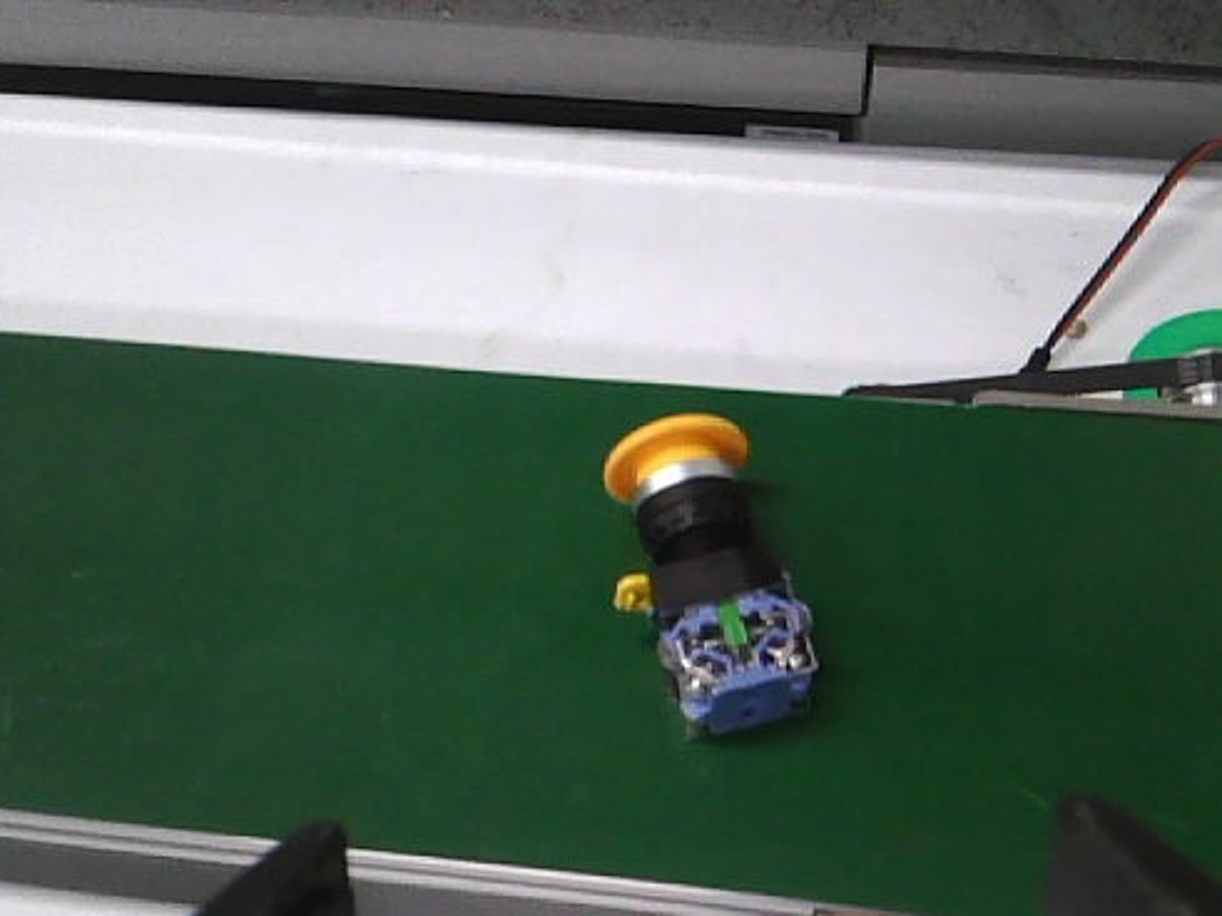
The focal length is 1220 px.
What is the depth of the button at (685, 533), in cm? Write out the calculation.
Real size ≈ 8.0 cm
Edge pixels: (645, 424), (757, 725)
Apparent size = sqrt((757 - 645)^2 + (725 - 424)^2) = 321 px
Depth = focal length * real size / apparent size = 1220 * 8.0 / 321 = 30.4 cm
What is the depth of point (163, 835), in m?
0.291
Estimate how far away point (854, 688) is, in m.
0.301
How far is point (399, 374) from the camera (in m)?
0.357
